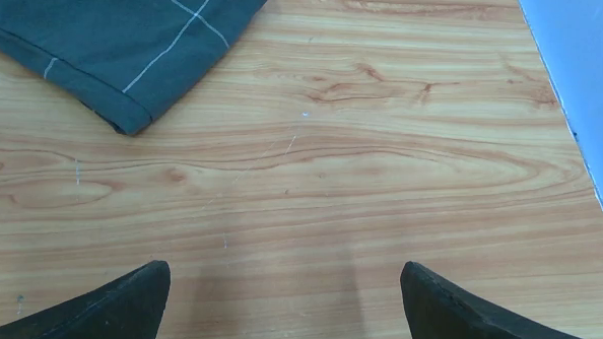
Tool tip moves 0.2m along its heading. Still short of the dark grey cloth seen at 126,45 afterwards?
No

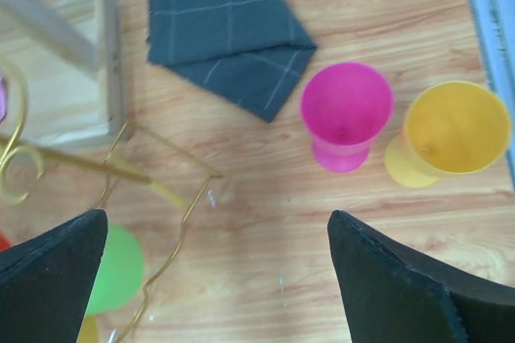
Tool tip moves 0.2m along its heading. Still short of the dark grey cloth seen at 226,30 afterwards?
Yes

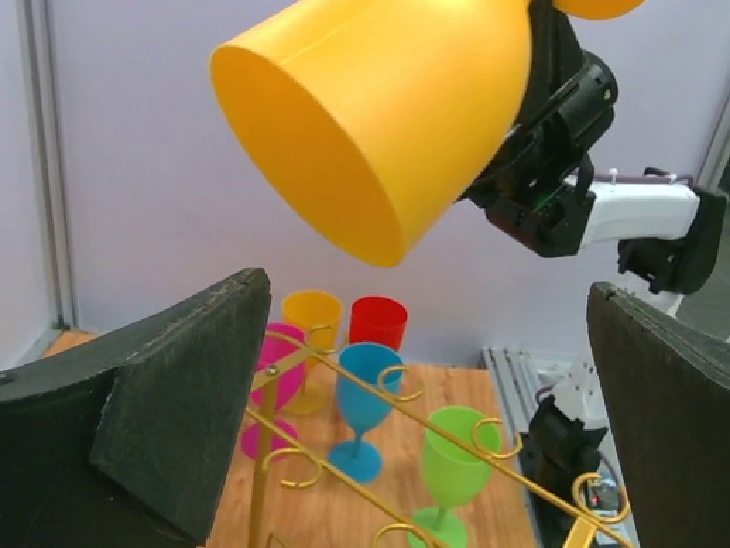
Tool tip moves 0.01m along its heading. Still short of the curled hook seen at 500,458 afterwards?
Yes

